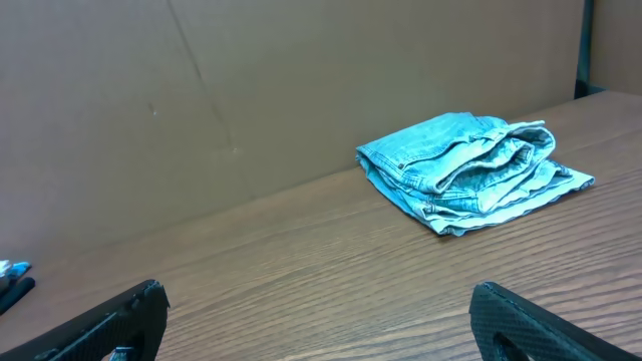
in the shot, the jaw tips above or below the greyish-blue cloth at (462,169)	below
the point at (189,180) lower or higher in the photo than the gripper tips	higher
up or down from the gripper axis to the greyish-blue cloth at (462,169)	down
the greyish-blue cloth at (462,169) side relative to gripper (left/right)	right
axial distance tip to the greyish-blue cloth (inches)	12
